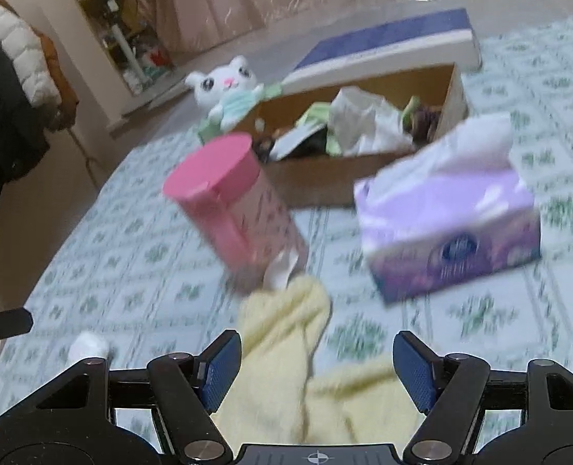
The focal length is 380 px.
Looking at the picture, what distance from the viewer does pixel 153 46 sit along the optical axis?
6.983 ft

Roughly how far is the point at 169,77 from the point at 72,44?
0.583 m

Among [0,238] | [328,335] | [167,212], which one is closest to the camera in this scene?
[328,335]

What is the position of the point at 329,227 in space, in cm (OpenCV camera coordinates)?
(4.6, -0.5, 41.4)

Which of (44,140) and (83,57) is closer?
(44,140)

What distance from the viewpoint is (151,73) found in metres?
1.970

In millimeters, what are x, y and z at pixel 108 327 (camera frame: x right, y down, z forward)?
(-232, 120, 455)

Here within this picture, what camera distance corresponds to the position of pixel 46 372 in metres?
0.444

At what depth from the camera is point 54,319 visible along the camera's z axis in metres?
0.542

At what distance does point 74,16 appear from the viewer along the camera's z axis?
1.578 metres

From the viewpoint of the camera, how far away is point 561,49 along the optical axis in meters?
0.478

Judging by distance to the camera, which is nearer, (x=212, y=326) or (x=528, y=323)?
(x=528, y=323)

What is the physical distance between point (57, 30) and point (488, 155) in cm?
201.9

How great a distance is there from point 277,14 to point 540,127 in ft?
6.615

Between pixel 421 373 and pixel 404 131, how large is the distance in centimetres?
36.2

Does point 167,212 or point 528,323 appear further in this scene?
point 167,212

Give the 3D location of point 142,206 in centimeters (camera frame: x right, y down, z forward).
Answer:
(-26.9, -4.9, 69.0)

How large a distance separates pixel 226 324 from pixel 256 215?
11.6cm

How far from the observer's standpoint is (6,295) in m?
1.233

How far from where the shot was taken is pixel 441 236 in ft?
0.840

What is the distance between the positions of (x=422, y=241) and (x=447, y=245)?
0.75 inches

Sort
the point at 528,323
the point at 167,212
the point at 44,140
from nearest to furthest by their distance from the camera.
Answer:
the point at 528,323 → the point at 167,212 → the point at 44,140

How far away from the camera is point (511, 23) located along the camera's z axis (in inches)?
25.43
